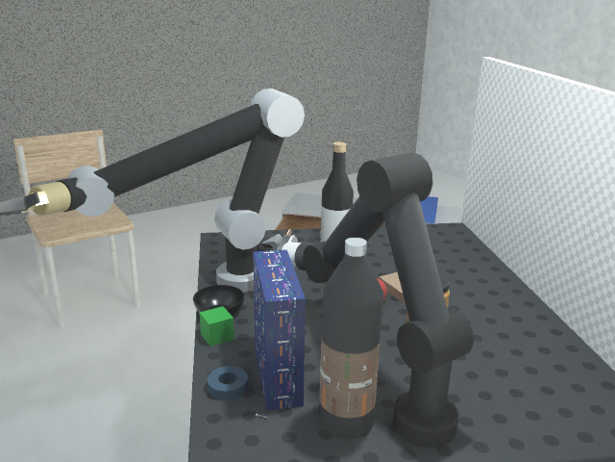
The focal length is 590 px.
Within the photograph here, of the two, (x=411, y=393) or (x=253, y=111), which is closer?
(x=411, y=393)

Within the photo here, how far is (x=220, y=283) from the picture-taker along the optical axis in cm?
132.3

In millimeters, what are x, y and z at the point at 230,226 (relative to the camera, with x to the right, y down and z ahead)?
(-164, -9, 1245)

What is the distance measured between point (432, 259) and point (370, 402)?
0.239 m

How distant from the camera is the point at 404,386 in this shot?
3.353 ft

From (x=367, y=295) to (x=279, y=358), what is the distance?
0.655ft

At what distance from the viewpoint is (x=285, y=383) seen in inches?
37.15

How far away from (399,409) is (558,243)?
1.848 ft

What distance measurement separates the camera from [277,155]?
1260 mm

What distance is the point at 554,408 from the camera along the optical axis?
0.976m

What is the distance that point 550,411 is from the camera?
3.179ft

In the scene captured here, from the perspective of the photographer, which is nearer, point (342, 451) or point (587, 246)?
point (342, 451)

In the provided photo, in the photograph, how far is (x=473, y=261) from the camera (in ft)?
4.888

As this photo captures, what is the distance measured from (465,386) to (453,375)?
33 mm

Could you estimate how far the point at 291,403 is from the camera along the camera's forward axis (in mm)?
962

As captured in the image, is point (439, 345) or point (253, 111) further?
point (253, 111)

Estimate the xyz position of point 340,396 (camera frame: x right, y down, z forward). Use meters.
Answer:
(0.049, 0.245, 0.874)

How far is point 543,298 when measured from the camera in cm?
130.6

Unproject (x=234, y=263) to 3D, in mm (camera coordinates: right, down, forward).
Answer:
(-162, 72, 1309)

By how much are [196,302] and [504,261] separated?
2.546 ft

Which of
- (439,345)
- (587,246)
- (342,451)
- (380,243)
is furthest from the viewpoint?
(380,243)

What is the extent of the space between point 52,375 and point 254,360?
1791 mm

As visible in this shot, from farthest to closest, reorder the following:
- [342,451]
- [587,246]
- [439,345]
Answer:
[587,246] > [342,451] > [439,345]
